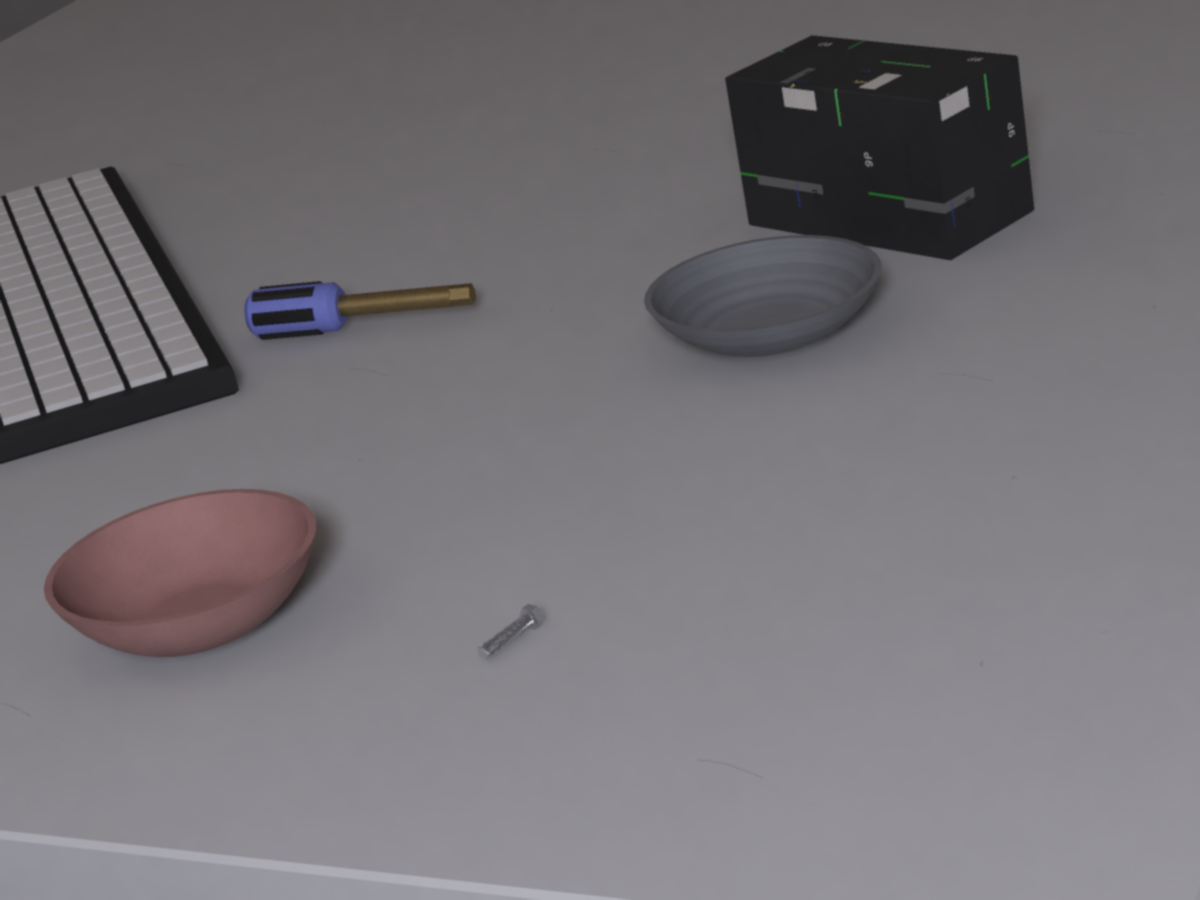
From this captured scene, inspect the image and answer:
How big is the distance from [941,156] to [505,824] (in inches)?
17.02

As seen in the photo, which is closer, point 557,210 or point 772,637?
point 772,637

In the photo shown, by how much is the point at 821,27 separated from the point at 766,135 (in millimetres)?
331

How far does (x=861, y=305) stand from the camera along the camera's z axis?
98.8cm

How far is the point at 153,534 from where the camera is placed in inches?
35.48

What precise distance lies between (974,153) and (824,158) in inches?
2.79

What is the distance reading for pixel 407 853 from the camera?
71.6cm

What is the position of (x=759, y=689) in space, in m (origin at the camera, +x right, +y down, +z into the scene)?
(0.051, 0.076, 0.763)

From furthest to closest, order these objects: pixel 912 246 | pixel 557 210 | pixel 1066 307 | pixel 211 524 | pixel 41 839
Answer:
pixel 557 210 > pixel 912 246 > pixel 1066 307 > pixel 211 524 > pixel 41 839

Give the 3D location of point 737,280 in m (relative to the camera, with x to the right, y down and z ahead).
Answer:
(0.060, -0.074, 1.048)

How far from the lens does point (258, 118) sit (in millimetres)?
1454

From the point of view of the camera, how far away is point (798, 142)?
109.0cm

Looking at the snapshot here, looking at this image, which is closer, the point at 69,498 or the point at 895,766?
the point at 895,766

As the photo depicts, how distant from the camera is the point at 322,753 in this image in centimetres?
77.6

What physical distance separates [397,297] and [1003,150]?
28.1 centimetres

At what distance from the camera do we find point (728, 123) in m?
1.283

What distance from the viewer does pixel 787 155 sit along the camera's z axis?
3.606 ft
